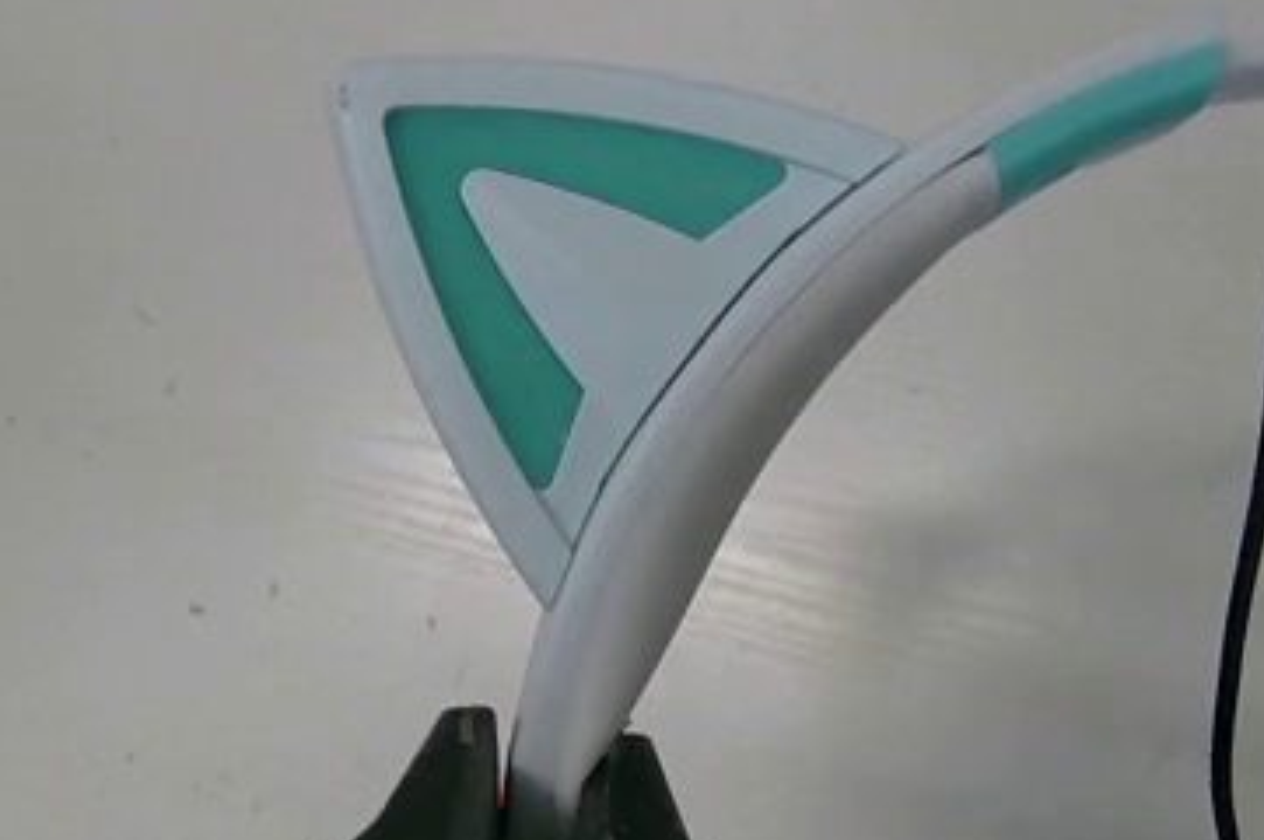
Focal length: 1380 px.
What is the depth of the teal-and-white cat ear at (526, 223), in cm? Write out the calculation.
True span ≈ 4.1 cm
Edge pixels: (344, 82), (690, 350)
Span in pixels = √((690 - 344)² + (350 - 82)²) = 438 px
Depth = focal length · true span / span in pixels = 1380 · 4.1 / 438 = 12.9 cm
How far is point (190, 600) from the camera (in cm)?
41.3
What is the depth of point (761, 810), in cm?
36.7
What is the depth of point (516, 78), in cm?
12.6
